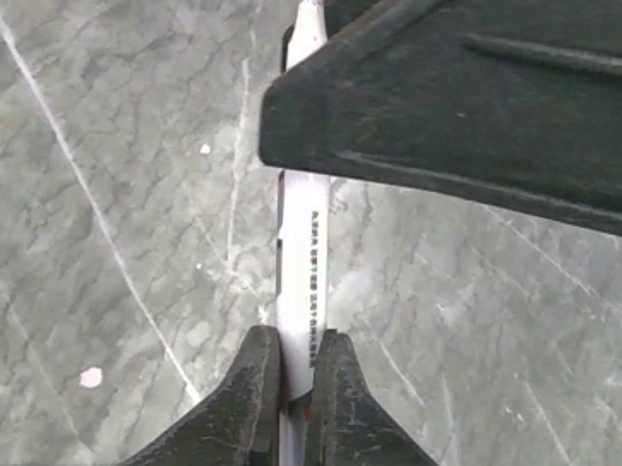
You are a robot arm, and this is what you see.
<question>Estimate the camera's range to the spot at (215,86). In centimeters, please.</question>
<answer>30</answer>
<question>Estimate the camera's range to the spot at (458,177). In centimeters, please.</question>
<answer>12</answer>
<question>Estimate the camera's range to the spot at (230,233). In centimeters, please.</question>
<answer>28</answer>
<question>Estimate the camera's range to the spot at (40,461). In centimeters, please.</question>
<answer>24</answer>
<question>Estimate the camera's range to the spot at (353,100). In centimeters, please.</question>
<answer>11</answer>
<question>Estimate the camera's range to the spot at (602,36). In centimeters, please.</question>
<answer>11</answer>
